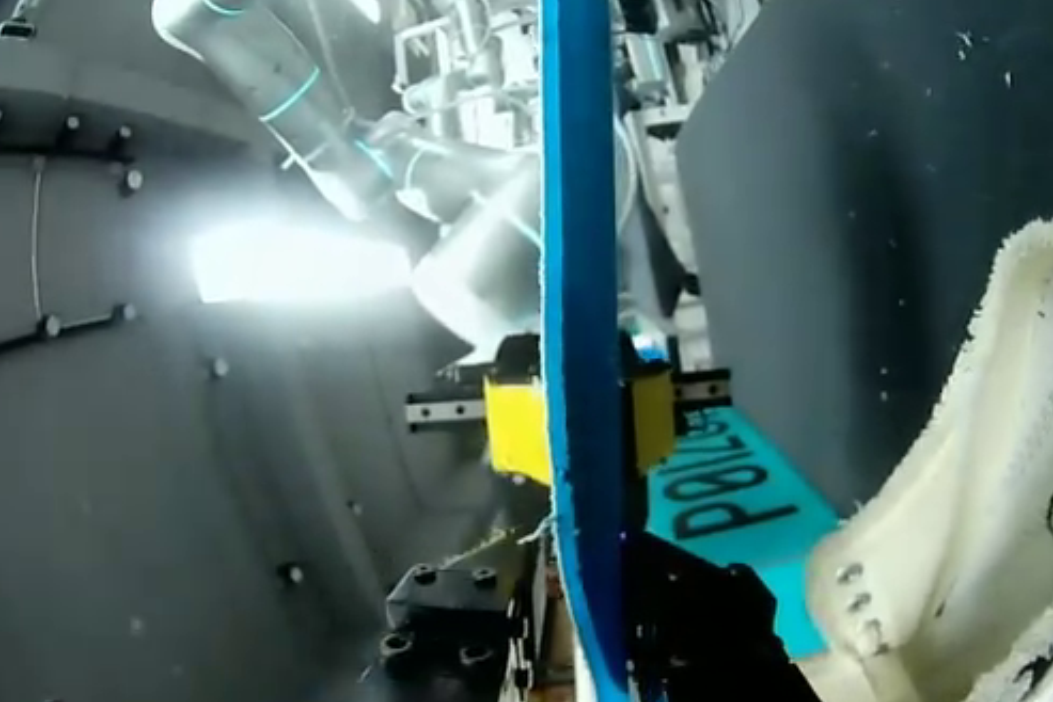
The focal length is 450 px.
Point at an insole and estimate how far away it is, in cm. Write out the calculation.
Position in the image: (577, 274)
Edge pixels: (543, 381), (620, 378)
Span in the image = √((620 - 543)² + (381 - 378)²) = 77 px
Actual span ≈ 1.2 cm
Depth = focal length · actual span / span in the image = 450 · 1.2 / 77 = 7.0 cm
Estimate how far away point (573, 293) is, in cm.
6.7
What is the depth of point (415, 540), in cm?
409.2
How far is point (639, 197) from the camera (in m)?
1.171
